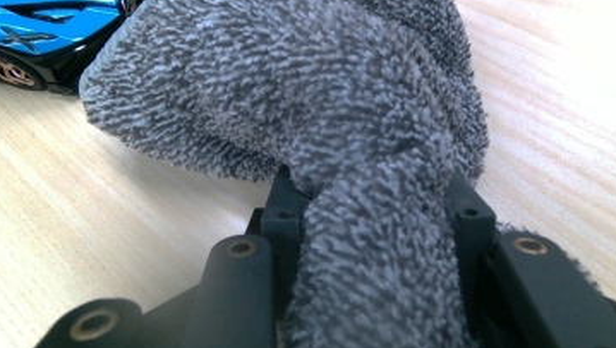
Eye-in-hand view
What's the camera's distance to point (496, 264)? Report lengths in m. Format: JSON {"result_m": 0.07}
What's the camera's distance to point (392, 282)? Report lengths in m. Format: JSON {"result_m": 0.06}
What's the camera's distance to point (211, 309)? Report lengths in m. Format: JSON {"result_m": 0.06}
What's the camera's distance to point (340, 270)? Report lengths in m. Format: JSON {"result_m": 0.07}
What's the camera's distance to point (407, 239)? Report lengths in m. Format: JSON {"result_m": 0.07}
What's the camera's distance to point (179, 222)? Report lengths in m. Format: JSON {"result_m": 0.11}
